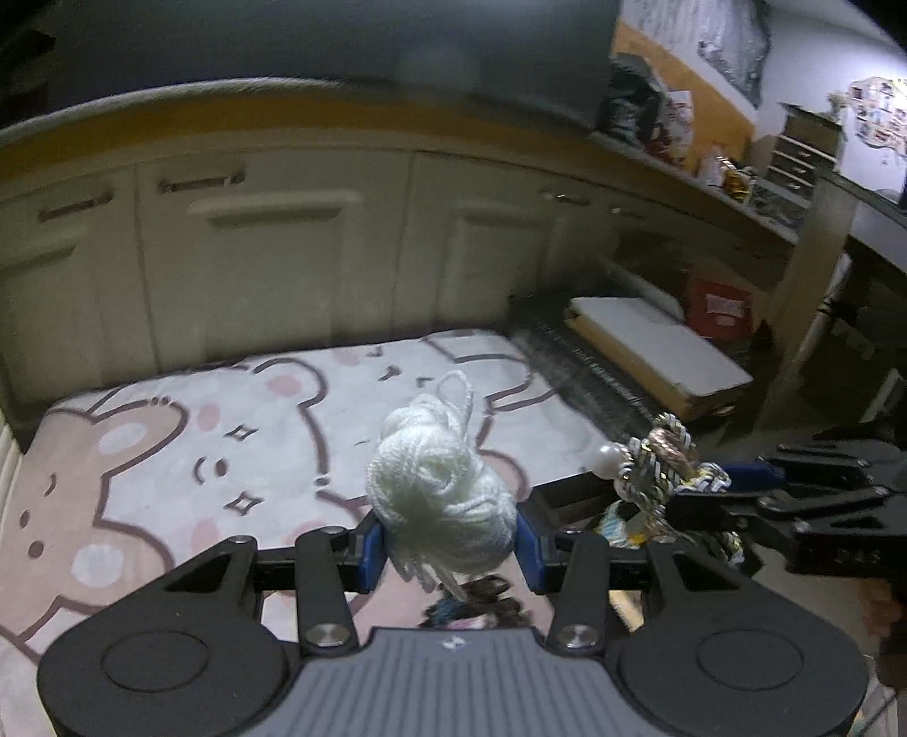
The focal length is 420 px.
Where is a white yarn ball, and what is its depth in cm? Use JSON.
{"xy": [445, 510], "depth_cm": 12.4}
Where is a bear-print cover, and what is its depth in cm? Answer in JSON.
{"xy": [134, 477], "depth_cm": 34.6}
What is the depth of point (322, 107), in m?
0.36
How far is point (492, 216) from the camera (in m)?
0.59
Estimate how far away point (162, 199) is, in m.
0.35
